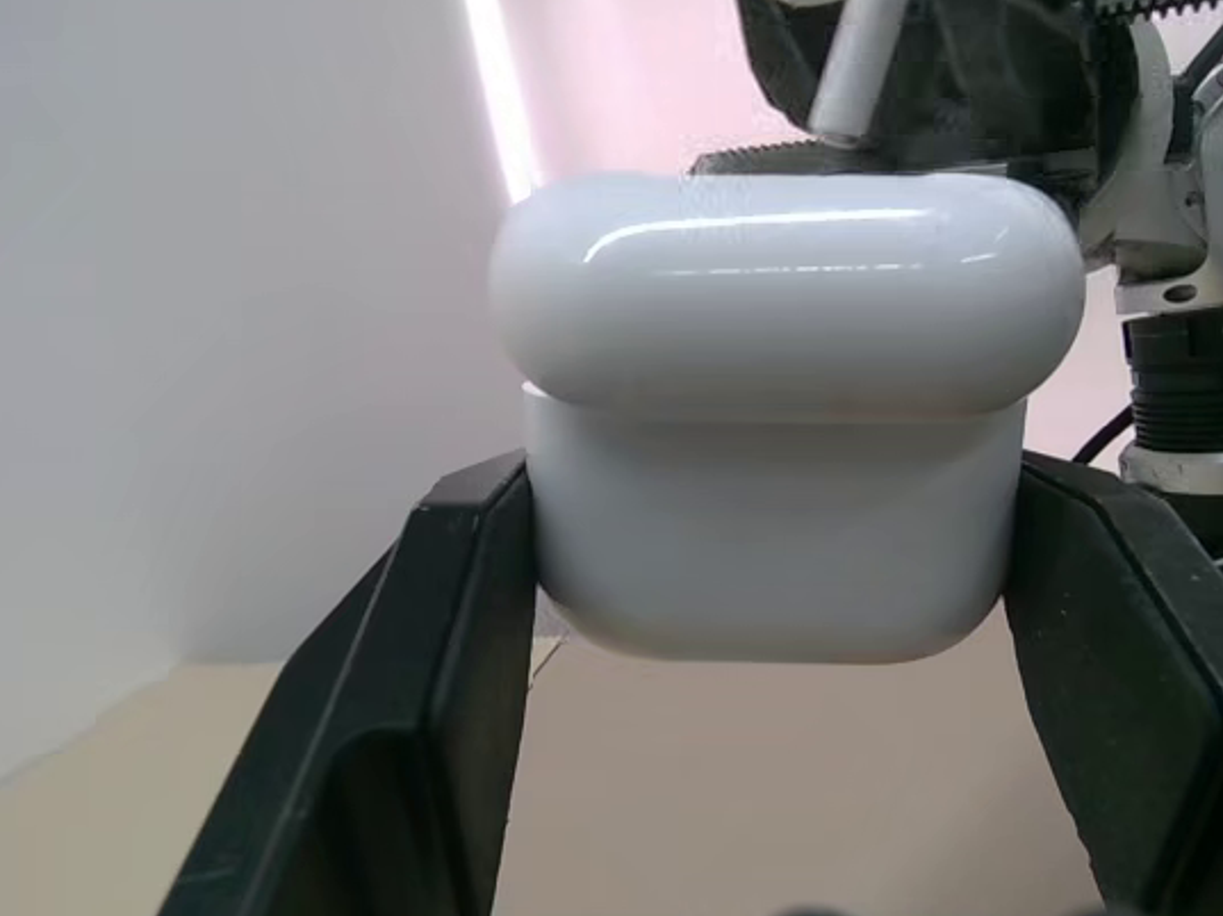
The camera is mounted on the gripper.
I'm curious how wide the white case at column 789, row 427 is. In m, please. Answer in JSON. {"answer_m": 0.047}
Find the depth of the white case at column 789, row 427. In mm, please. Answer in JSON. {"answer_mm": 81}
